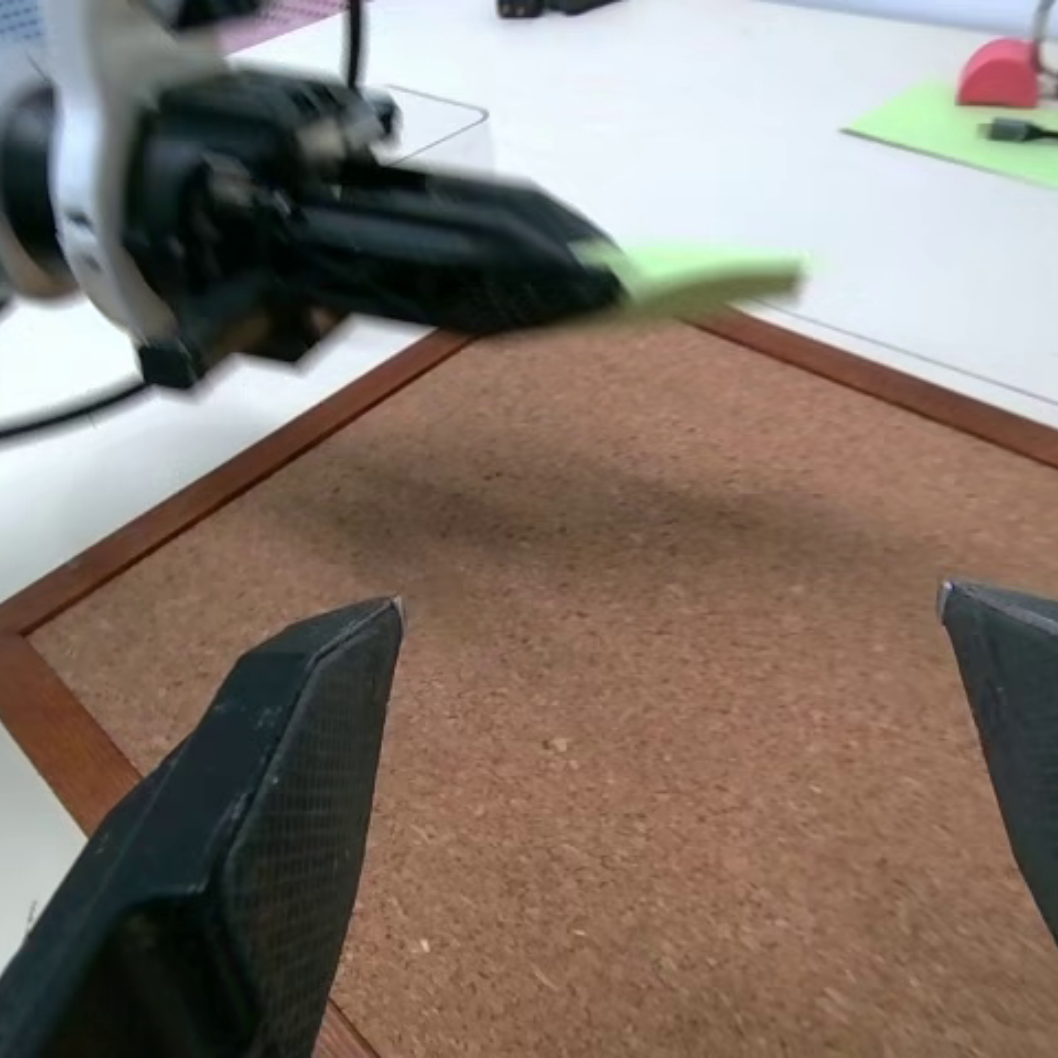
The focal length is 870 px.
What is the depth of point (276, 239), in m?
0.186
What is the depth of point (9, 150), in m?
0.187
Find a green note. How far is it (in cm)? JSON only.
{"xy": [673, 281], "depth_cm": 18.4}
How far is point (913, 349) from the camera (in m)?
0.356
